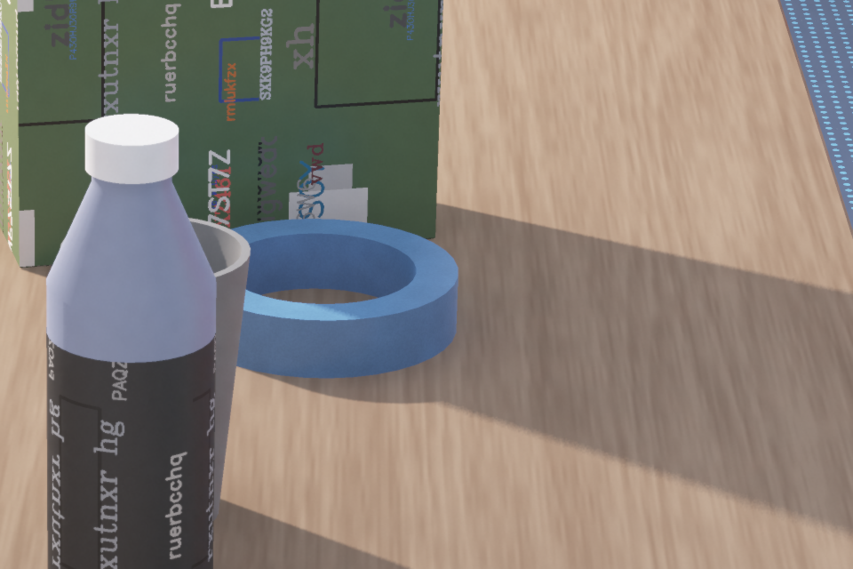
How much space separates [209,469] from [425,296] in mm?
253

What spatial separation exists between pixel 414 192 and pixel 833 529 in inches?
12.31

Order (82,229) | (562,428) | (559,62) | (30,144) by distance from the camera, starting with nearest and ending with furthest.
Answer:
(82,229) → (562,428) → (30,144) → (559,62)

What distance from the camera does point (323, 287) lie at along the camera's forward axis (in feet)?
5.298

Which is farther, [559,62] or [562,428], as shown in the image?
[559,62]

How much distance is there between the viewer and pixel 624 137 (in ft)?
5.897

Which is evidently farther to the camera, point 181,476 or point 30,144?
point 30,144

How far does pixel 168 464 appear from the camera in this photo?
4.240ft

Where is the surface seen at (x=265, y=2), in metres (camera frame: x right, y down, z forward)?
(-0.065, -0.114, 1.611)

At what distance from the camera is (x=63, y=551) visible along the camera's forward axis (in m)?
1.310

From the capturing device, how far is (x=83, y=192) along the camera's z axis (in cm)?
162.0

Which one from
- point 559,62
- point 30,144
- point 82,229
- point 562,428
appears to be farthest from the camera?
point 559,62

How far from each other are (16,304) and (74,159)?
0.220 ft

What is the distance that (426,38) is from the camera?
64.42 inches

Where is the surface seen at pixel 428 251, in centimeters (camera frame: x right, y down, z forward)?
(0.1, -1.3, 159.2)

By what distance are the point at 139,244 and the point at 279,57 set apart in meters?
0.362

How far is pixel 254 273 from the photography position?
160.1 cm

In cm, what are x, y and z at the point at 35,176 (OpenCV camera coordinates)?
(-15.9, -4.4, 161.2)

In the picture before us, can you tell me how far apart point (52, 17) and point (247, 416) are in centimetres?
20.1

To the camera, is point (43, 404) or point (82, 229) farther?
point (43, 404)

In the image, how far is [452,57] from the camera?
6.219 feet

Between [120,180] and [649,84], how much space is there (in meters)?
0.637

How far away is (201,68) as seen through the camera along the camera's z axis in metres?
1.615
